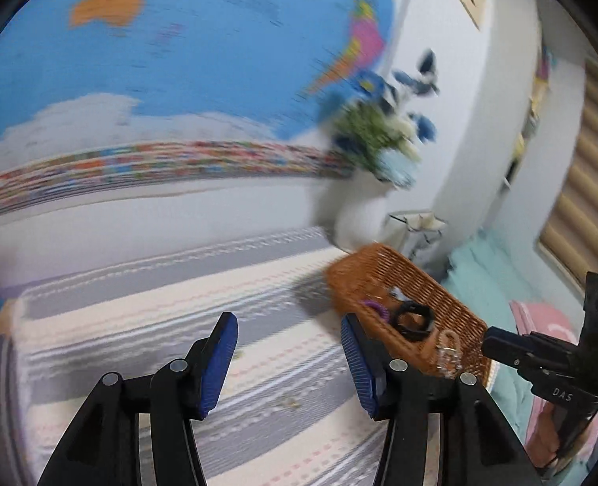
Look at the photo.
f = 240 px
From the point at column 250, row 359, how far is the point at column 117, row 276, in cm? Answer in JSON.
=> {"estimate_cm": 22.2}
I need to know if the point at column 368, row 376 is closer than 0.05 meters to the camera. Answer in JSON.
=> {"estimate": false}
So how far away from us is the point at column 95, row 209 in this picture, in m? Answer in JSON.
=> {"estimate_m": 0.250}
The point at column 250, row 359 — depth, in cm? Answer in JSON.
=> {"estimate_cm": 26.1}
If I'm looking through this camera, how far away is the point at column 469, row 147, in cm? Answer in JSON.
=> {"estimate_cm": 71.2}
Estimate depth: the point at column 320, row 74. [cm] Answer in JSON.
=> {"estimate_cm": 32.7}
